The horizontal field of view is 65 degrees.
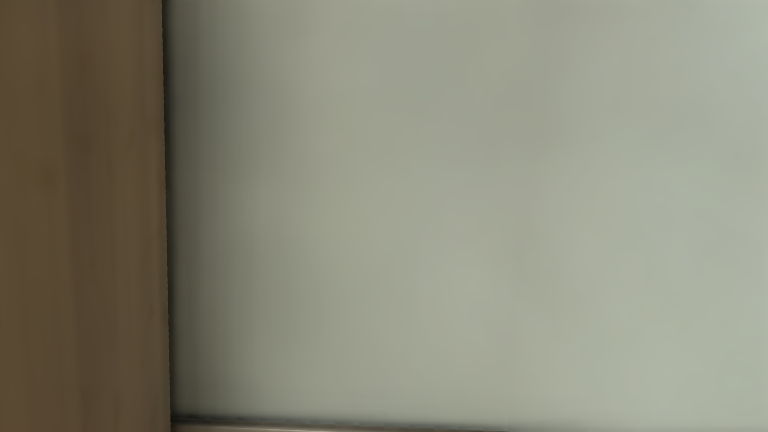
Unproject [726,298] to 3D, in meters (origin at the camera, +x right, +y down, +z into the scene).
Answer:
(0.186, 0.045, 0.328)

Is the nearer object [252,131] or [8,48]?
[8,48]

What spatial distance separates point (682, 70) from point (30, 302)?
0.963ft

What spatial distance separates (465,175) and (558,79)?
65mm

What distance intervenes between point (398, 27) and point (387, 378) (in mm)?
185

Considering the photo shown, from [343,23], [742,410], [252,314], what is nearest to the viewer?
[343,23]

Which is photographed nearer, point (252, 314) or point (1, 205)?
point (1, 205)

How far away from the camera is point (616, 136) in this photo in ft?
0.997

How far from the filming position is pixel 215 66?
11.36 inches

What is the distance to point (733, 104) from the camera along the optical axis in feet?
0.990

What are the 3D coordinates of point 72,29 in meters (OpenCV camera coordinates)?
(-0.097, -0.058, 0.187)

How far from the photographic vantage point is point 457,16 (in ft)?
0.941

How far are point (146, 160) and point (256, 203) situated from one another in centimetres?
6.2

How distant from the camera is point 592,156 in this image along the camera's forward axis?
1.004 ft

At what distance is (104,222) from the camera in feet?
0.721

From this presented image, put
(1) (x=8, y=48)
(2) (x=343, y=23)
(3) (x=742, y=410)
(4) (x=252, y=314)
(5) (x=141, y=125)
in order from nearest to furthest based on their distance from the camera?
(1) (x=8, y=48), (5) (x=141, y=125), (2) (x=343, y=23), (4) (x=252, y=314), (3) (x=742, y=410)

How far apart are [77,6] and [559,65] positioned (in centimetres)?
21.0

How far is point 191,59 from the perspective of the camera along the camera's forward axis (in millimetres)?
287

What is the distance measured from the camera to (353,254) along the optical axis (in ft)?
1.032

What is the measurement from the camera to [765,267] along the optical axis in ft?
1.065

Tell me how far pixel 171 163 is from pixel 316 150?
7.2cm

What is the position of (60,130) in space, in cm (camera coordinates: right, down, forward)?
(-9.8, -2.6, 18.3)

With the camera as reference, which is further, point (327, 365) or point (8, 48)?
point (327, 365)
